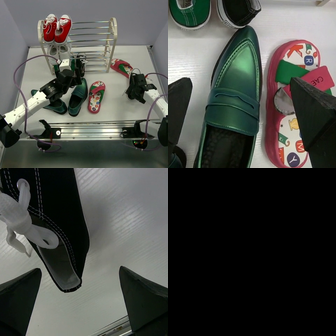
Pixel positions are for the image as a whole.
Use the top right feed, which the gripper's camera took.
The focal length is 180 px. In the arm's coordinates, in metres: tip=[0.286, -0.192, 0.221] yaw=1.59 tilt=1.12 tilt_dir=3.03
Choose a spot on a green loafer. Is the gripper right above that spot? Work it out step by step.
Green loafer: pixel (237, 86)
Where the gripper would land: (219, 89)
Gap right in the image ≈ 0.028 m
Gap up in the image ≈ 0.006 m
Image right, in the arm's axes = (cos(yaw), sin(yaw)) = (cos(1.59), sin(1.59)) = (-0.019, 1.000)
Image up, in the arm's axes = (-sin(yaw), cos(yaw)) = (-1.000, -0.019)
Move = gap right × image right + gap up × image up = 0.028 × (-0.019, 1.000) + 0.006 × (-1.000, -0.019) = (-0.007, 0.028) m
Target = tip + move = (0.286, -0.192) + (-0.007, 0.028) = (0.279, -0.164) m
Length of the move = √((-0.007)² + 0.028²) = 0.029 m
Lined up (within 0.02 m)? 0.029 ≥ 0.02, so no
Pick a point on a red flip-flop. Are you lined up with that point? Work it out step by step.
Red flip-flop: pixel (272, 132)
Where the gripper would land: (219, 89)
Gap right in the image ≈ 0.105 m
Gap up in the image ≈ -0.076 m
Image right, in the arm's axes = (cos(yaw), sin(yaw)) = (cos(1.59), sin(1.59)) = (-0.019, 1.000)
Image up, in the arm's axes = (-sin(yaw), cos(yaw)) = (-1.000, -0.019)
Move = gap right × image right + gap up × image up = 0.105 × (-0.019, 1.000) + (-0.076) × (-1.000, -0.019) = (0.074, 0.106) m
Target = tip + move = (0.286, -0.192) + (0.074, 0.106) = (0.360, -0.086) m
Length of the move = √(0.074² + 0.106²) = 0.129 m
Lined up (within 0.02 m)? 0.129 ≥ 0.02, so no
